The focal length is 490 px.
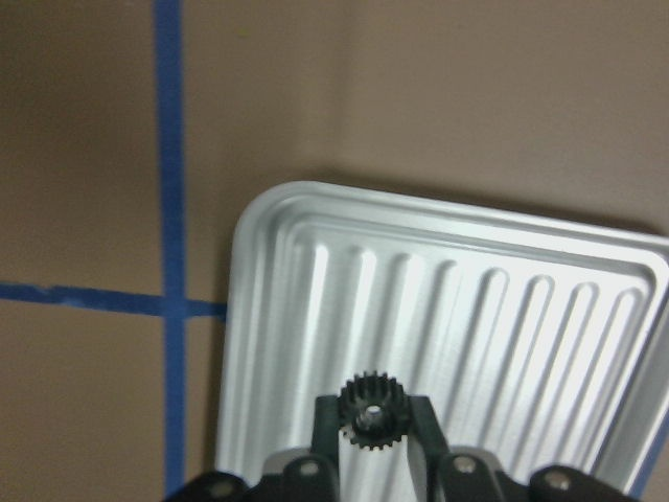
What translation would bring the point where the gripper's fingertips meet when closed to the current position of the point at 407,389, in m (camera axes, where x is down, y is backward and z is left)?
(0.006, -0.064, -0.021)

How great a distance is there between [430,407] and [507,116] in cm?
11.3

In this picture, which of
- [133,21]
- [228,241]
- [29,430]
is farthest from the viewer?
[29,430]

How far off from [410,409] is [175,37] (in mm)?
149

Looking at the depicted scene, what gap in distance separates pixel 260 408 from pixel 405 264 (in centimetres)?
9.6

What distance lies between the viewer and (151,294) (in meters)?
0.207

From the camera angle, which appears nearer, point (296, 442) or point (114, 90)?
point (114, 90)

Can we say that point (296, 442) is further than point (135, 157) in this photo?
Yes

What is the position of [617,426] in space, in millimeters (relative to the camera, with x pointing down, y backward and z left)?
(85, -235, -136)

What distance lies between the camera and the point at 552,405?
0.754 feet

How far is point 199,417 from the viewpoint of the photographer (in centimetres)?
22.9

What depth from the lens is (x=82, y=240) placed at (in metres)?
0.198

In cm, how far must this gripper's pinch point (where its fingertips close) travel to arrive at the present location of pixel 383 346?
5.9

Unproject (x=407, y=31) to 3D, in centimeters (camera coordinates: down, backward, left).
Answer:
(-7.9, -17.4, -2.5)

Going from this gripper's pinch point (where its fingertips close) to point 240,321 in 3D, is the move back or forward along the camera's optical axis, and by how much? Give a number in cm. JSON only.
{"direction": "forward", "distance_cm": 4.3}

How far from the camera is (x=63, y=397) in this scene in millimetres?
224

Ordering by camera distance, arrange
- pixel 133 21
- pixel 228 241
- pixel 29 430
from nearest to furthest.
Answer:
pixel 133 21, pixel 228 241, pixel 29 430

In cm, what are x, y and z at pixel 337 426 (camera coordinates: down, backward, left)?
(4.7, -13.1, 0.0)

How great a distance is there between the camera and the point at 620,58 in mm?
179

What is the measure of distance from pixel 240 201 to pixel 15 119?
88 mm

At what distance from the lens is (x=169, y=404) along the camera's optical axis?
0.742 feet

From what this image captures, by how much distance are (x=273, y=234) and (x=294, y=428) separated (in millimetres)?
97

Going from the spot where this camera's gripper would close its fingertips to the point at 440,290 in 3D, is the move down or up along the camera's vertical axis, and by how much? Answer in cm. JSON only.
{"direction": "up", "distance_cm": 4.1}

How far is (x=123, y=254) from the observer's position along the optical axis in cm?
20.0

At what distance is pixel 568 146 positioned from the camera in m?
0.189

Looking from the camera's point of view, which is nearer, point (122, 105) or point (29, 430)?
point (122, 105)

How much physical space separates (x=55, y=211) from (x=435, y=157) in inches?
5.99
